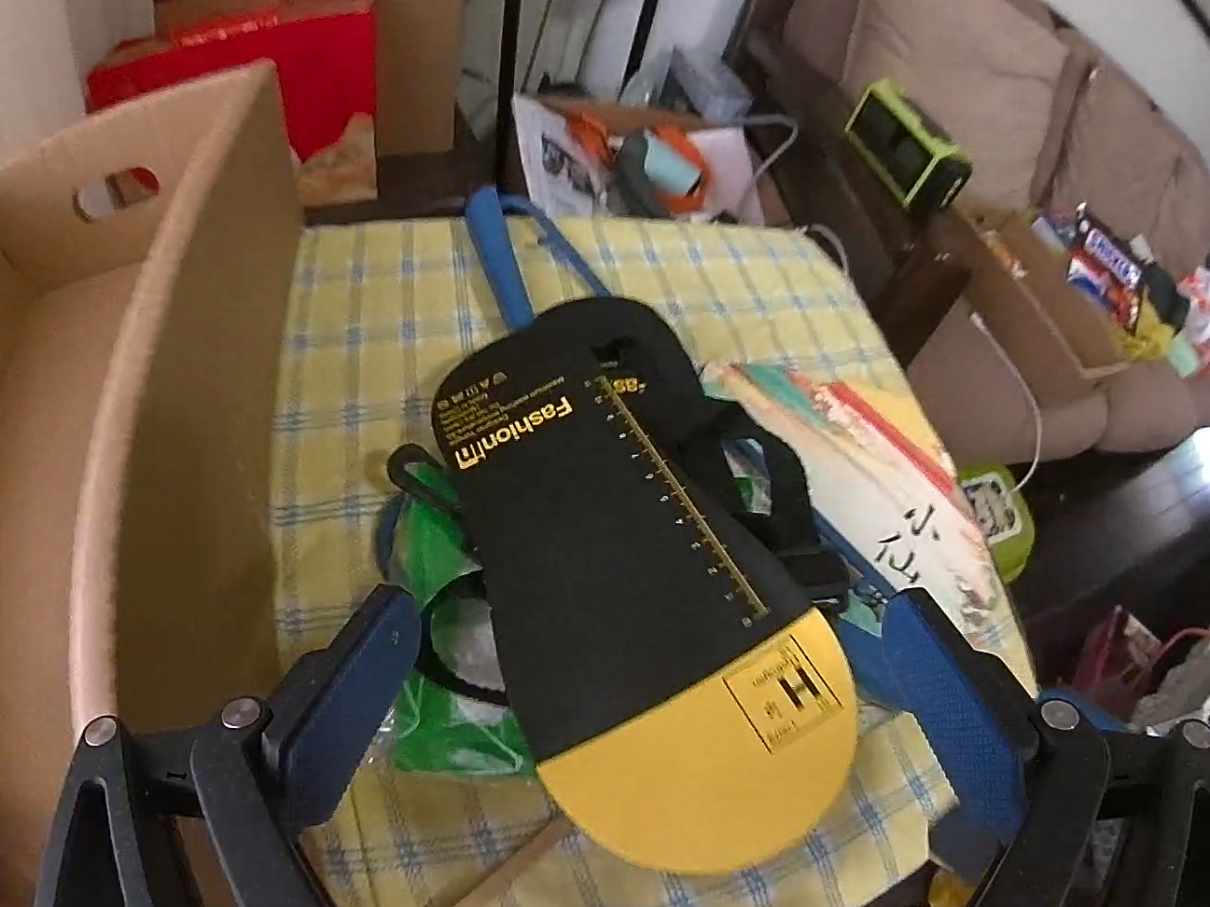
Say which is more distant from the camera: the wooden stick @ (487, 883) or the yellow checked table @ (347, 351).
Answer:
yellow checked table
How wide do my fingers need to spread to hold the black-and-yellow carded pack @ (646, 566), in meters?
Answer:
0.088
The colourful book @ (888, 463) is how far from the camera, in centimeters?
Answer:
29.2
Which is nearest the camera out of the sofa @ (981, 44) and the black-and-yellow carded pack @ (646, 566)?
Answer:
black-and-yellow carded pack
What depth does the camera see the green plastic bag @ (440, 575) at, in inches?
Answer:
7.7
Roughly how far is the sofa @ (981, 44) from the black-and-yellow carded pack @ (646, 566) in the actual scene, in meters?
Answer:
1.045
